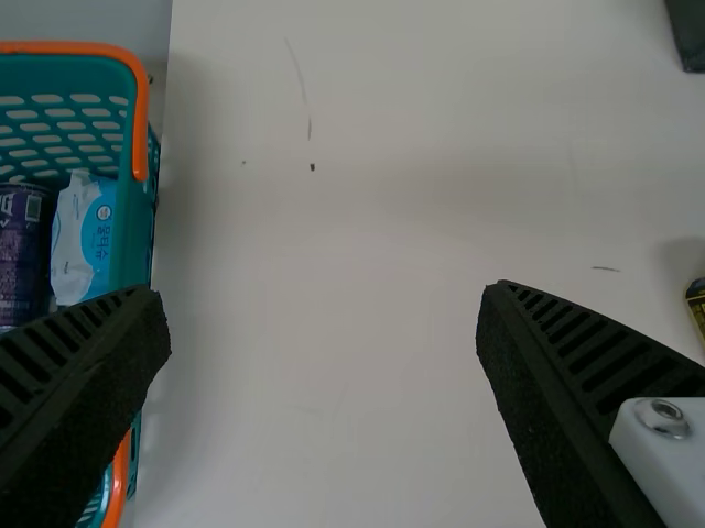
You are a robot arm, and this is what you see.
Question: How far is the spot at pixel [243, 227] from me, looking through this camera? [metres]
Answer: 0.344 metres

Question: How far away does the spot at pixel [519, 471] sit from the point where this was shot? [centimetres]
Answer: 30.7 centimetres

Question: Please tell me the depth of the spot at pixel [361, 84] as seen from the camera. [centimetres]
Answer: 38.3 centimetres

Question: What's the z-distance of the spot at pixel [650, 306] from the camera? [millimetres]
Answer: 344 millimetres

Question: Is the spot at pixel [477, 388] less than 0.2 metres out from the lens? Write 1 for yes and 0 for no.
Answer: 0

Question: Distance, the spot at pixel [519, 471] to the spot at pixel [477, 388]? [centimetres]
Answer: 6.3 centimetres

